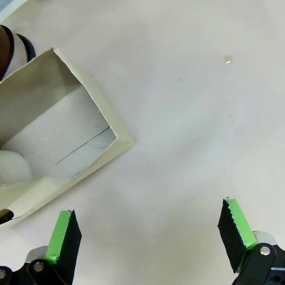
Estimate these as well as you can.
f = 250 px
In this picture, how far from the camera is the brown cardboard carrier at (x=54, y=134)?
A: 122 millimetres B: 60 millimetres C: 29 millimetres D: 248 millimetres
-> D
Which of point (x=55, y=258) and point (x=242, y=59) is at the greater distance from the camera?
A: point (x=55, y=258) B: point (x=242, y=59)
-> B
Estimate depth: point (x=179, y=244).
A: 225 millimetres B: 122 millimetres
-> A
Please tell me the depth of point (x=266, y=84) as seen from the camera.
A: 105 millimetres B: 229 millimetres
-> B
